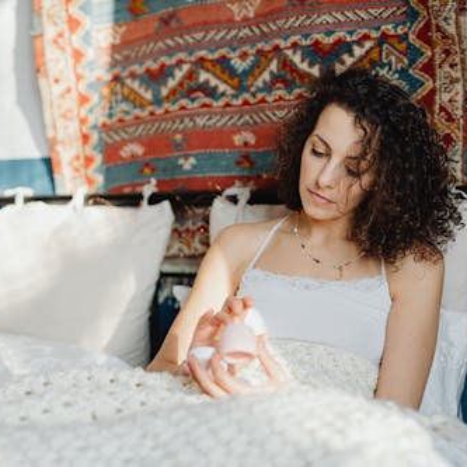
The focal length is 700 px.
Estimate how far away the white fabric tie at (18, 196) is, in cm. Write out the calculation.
Endpoints: (3, 195), (33, 195)
True span ≈ 8.8 cm
Span in pixels = 33 - 3 = 30 px
Distance from the camera = focal length · true span / span in pixels = 700 · 8.8 / 30 = 205.3 cm
